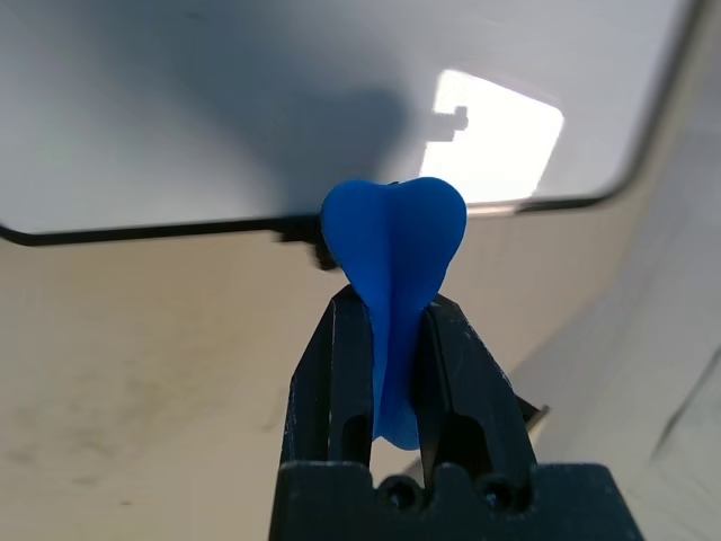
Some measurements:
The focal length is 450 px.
Need to know if the blue eraser at pixel (x=393, y=237) is further from the camera than the point at (x=550, y=504). Yes.
What distance separates the point at (x=345, y=356) from the camera? (in centimeters) Use a full sentence. The depth of the point at (x=345, y=356) is 8.9 centimeters.
the point at (x=388, y=326) vs the point at (x=563, y=512), which is further away
Use a full sentence. Of the point at (x=388, y=326) and the point at (x=563, y=512), the one sitting further away is the point at (x=388, y=326).
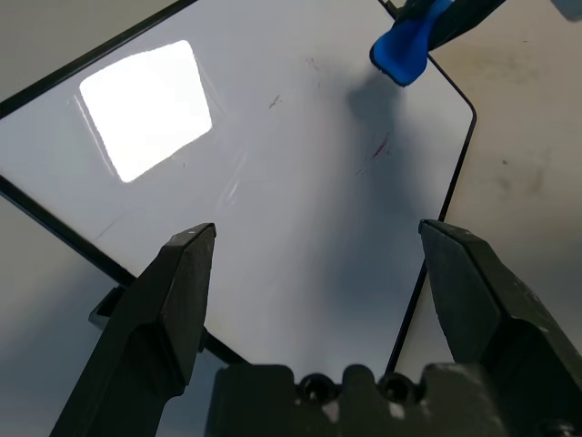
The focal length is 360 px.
Need to know if the point at (x=459, y=267) is further from the camera than the point at (x=544, y=333). Yes.
What distance separates the point at (x=496, y=271) from the camera? (in centimeters) Use a full sentence. The depth of the point at (x=496, y=271) is 9.0 centimeters.
